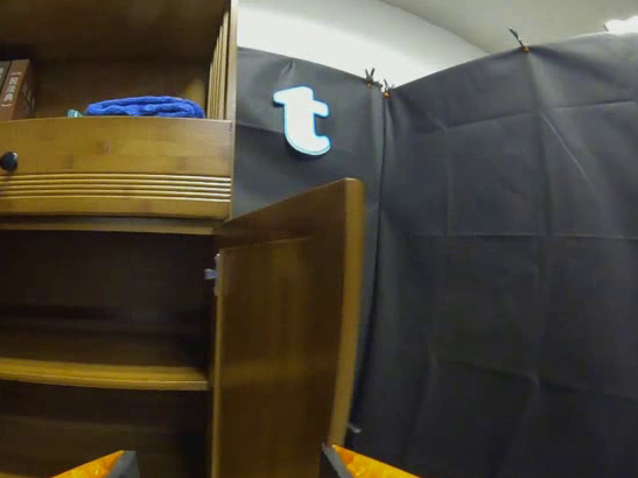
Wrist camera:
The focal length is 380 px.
depth from camera for the wooden shoe cabinet at pixel (x=48, y=166)
Answer in inches. Round it. Format: JSON

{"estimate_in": 14}

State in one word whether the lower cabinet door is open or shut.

Open

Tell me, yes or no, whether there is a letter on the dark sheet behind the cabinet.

Yes, there is a letter "t" on the dark sheet.

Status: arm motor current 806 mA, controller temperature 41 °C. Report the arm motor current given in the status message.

The arm motor current is 806 mA.

Point (x=384, y=455) vs the blue cloth at pixel (x=142, y=107): is the first one farther from the camera? Format: JSON

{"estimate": true}

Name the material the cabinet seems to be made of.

Brown wood

